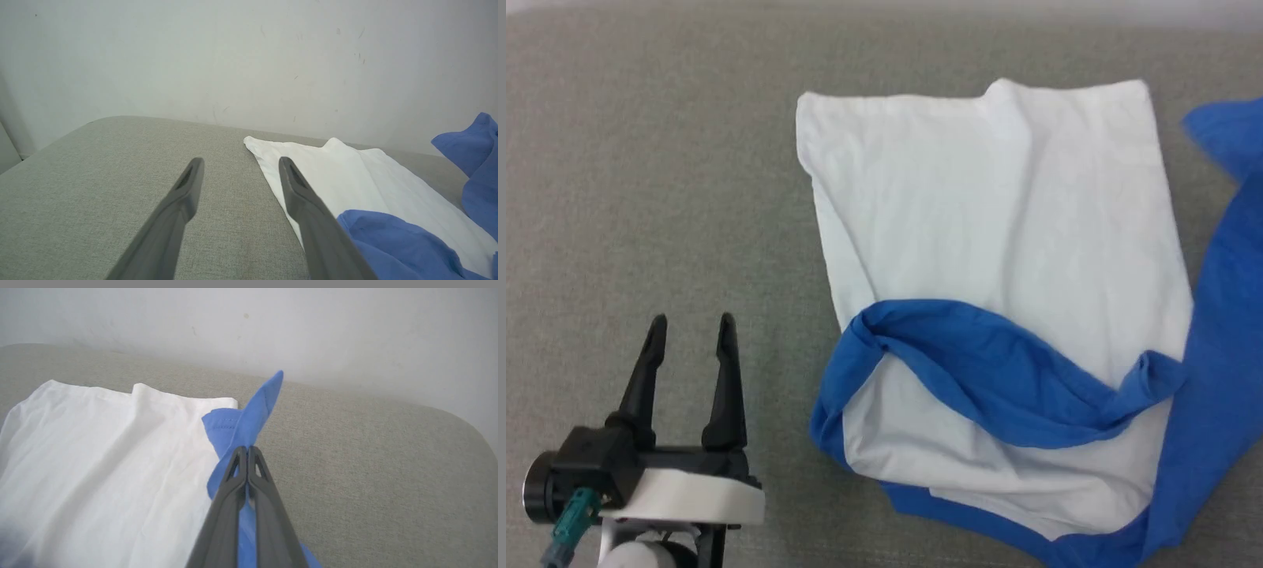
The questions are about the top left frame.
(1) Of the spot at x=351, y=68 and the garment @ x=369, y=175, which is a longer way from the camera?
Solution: The spot at x=351, y=68
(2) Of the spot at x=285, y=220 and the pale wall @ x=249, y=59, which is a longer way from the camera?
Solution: The pale wall @ x=249, y=59
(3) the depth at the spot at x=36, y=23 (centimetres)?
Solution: 47.2 centimetres
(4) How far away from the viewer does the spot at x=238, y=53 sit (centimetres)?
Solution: 51.4 centimetres
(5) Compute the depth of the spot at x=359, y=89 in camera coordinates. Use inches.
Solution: 21.8 inches
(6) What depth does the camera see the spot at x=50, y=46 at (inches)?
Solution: 19.8 inches
